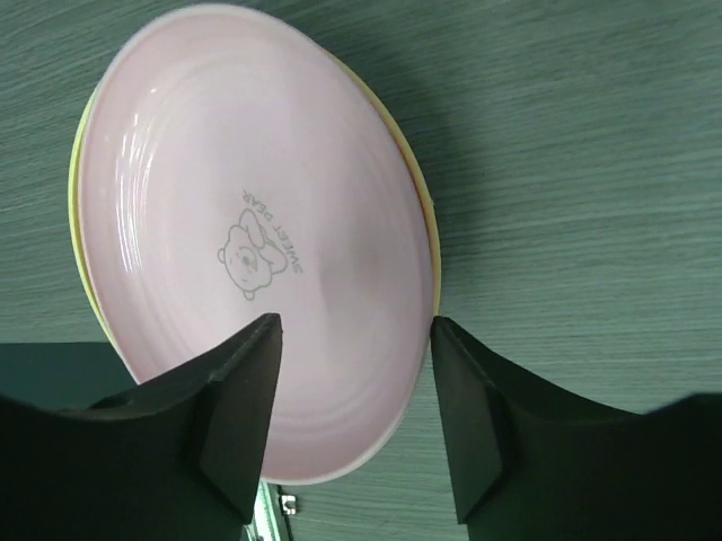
Prompt: To slide the pink plate seen at (x=246, y=191) toward the centre of the photo, which side of it should I push, right or left?
Response: Left.

Prompt: To bring the pink plate seen at (x=246, y=191) to the middle of the view, should the image content be dragged right or left?
Response: Right.

